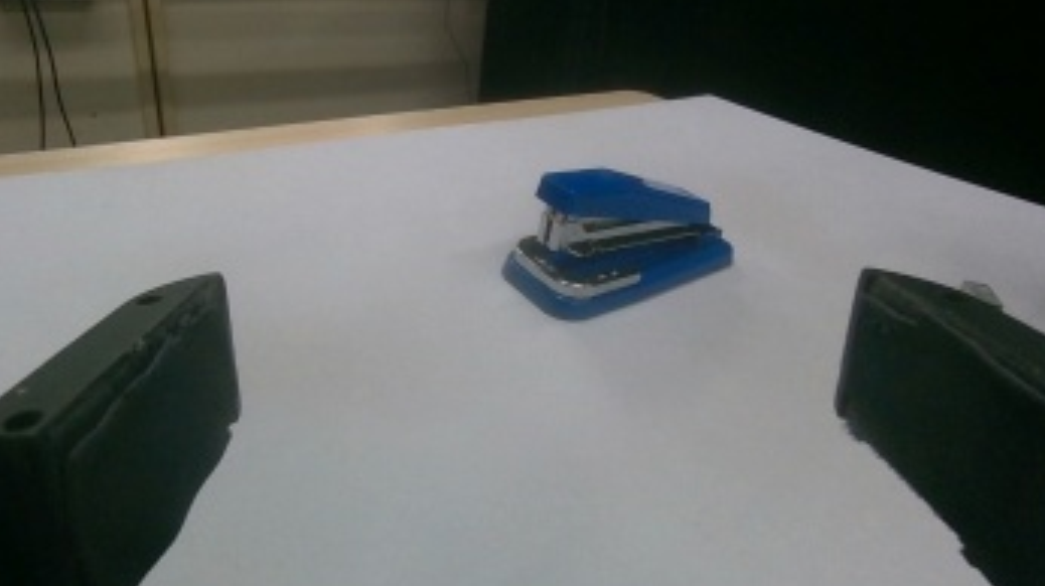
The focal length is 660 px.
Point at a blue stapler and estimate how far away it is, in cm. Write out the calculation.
Position in the image: (629, 240)
Endpoints: (503, 270), (695, 198)
Span in the image = sqrt((695 - 503)**2 + (270 - 198)**2) = 205 px
Physical span ~ 11.0 cm
Depth = focal length * physical span / span in the image = 660 * 11.0 / 205 = 35.4 cm
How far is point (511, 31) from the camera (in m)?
1.540
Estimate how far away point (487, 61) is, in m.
1.661
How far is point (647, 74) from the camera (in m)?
1.190
